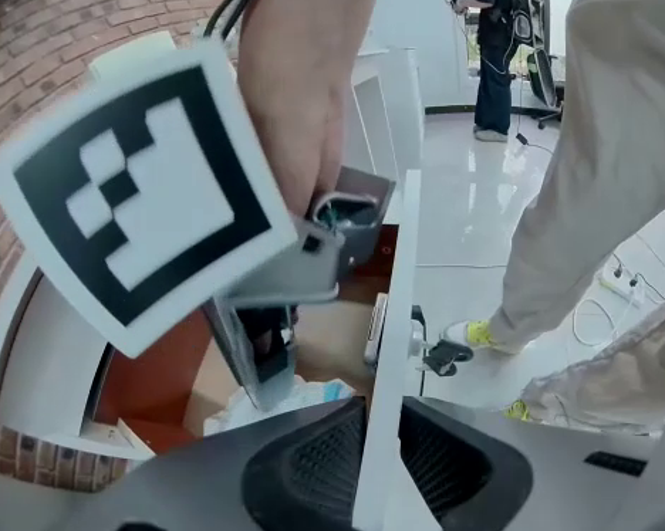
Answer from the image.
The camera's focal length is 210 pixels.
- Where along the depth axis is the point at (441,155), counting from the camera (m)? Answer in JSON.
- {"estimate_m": 1.488}
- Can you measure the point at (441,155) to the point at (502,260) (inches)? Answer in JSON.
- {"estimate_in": 43.4}
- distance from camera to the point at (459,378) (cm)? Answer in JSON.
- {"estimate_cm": 57.6}
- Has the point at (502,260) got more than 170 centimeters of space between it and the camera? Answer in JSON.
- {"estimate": false}
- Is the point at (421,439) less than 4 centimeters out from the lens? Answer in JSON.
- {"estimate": false}
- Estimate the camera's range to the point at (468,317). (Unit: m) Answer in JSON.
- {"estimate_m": 0.701}
